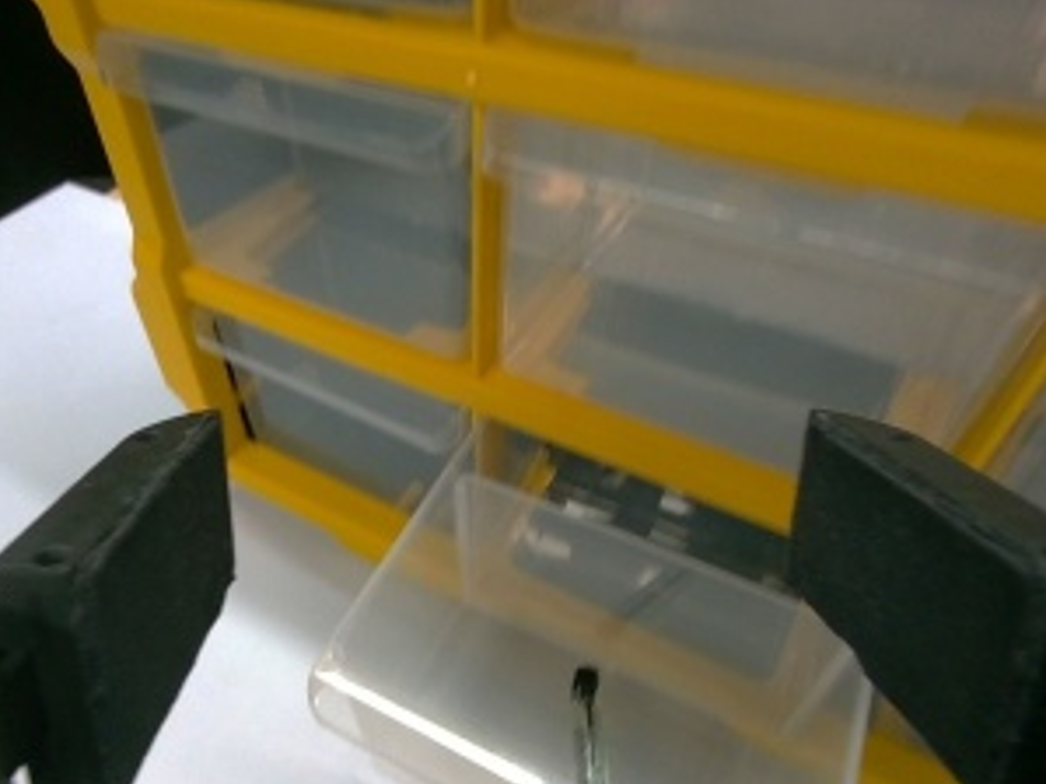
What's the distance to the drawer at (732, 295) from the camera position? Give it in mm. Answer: 170 mm.
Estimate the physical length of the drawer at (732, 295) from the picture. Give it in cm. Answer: 11.0 cm.
